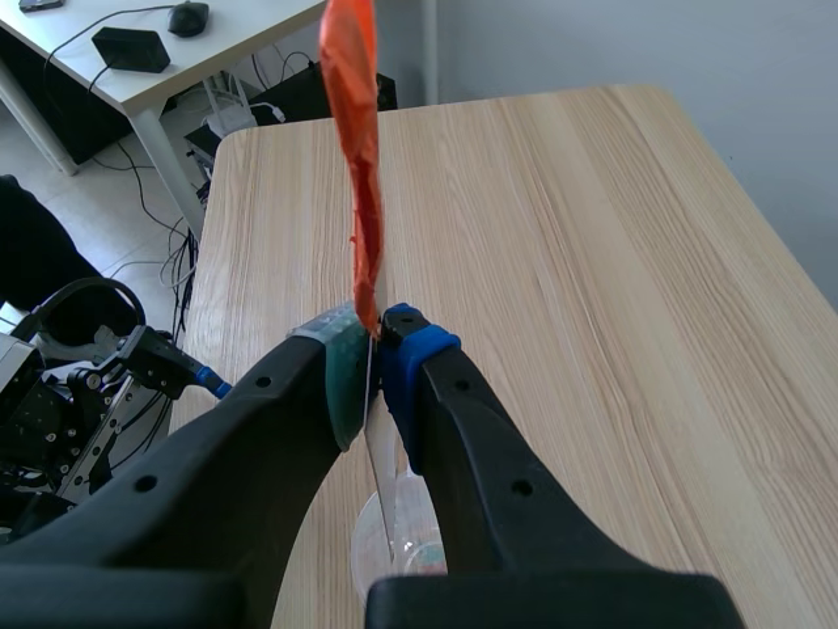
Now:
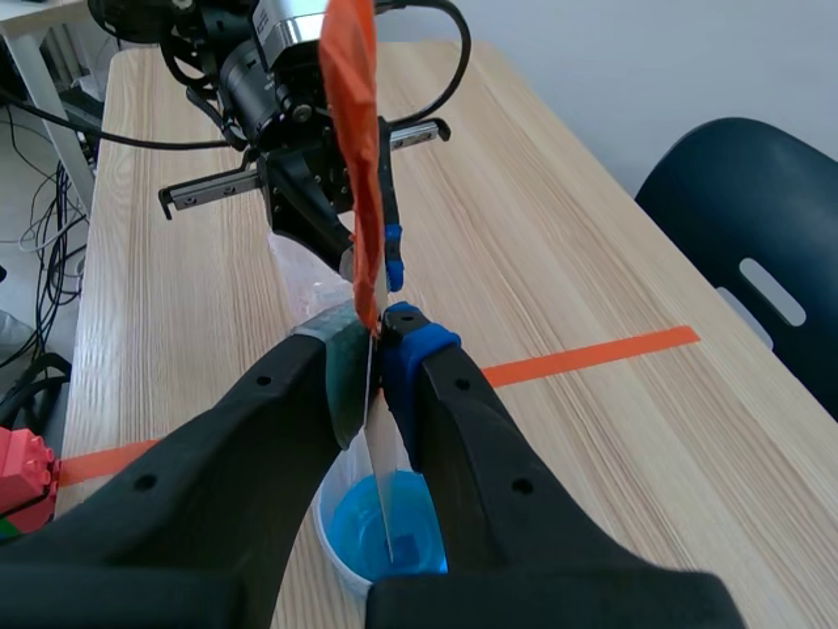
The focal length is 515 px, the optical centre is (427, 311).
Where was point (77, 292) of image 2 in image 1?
hidden
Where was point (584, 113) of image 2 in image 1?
[785, 152]
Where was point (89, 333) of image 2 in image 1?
hidden
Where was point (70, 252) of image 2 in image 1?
hidden
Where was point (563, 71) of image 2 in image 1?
[760, 98]
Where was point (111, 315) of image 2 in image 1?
hidden
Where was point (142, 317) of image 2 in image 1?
hidden
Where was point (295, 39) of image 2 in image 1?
out of view
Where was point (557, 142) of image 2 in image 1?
[757, 258]
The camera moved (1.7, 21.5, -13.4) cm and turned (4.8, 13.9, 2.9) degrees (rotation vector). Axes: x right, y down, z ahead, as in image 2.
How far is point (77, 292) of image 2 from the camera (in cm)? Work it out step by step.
Same point in image 1: hidden, so can't triangulate
Depth ≈ 124.8 cm
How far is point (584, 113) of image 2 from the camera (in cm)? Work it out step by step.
Same point in image 1: (785, 152)
Lens distortion: small
Without the rotation = (785, 152) rotated by (-4.8, -13.9, -2.9) degrees = (613, 202)
Disparity in y = 202 − 113 = 89 px
Pixels from centre = 202 − 311 = -109 px
Depth = (focal length × move down − pixels from centre × move ahead) ÷ disparity = (515 × 21.5 − (-109) × (-13.4)) ÷ 89 = (11072.5 − 1460.6) ÷ 89 = 9611.9 ÷ 89 = 108.0 cm
